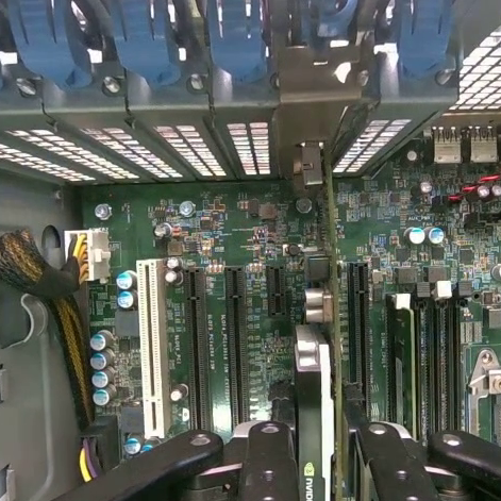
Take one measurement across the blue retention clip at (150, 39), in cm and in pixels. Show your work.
True size ≈ 1.2 cm
Opposite edges: (116, 48), (172, 35)
Size in the image = √((172 − 116)² + (48 − 35)²) = 57 px
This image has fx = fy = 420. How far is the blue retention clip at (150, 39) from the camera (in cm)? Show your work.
Distance = focal length × true size / size in the image = 420 × 1.2 / 57 = 8.8 cm
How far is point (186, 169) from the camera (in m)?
0.181
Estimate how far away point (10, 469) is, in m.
0.158
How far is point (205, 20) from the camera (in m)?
0.091
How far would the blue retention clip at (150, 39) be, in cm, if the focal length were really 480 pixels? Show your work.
Distance = focal length × true size / size in the image = 480 × 1.2 / 57 = 10.1 cm
